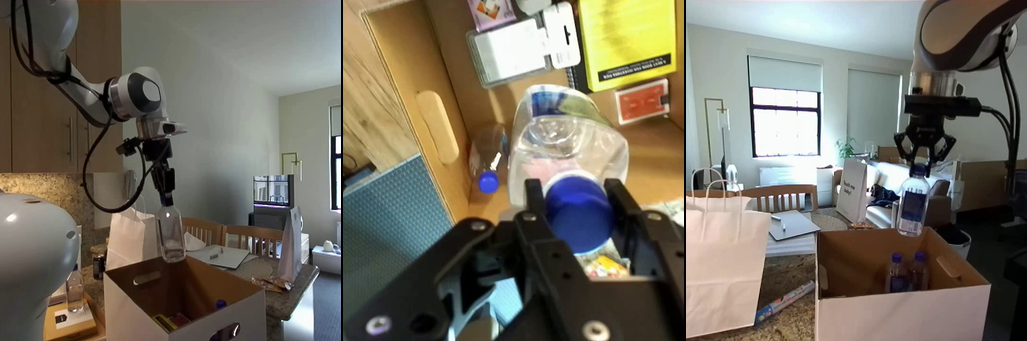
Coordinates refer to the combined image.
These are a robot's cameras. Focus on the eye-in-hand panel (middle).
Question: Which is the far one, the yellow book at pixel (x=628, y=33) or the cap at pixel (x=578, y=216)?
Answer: The yellow book

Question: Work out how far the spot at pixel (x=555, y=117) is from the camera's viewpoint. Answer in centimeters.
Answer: Approximately 20.1 centimetres

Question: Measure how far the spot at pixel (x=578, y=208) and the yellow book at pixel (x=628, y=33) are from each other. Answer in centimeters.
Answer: Approximately 49.0 centimetres

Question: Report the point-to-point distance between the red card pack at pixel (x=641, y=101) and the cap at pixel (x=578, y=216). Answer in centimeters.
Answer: Approximately 54.5 centimetres

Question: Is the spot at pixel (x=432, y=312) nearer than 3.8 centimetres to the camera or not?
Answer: No

